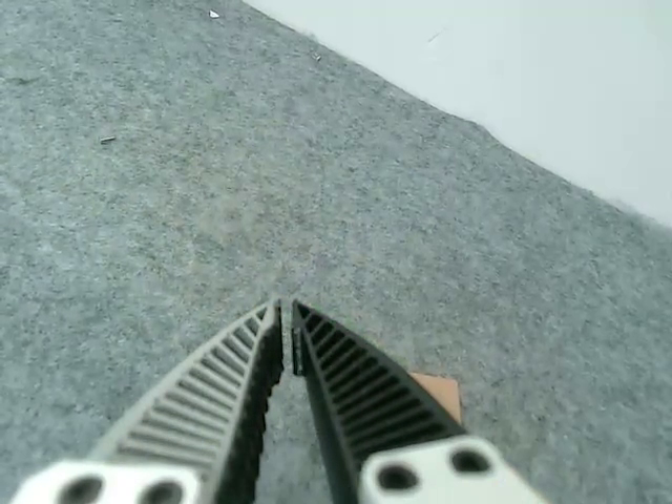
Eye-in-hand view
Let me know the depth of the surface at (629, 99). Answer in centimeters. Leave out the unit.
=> 35.6
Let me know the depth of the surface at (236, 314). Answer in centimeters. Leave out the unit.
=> 24.2
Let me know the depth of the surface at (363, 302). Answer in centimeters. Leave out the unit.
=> 26.6
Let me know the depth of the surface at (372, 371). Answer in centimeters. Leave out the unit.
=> 10.0
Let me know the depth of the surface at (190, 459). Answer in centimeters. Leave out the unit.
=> 7.8
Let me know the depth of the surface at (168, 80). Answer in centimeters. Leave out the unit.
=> 34.0
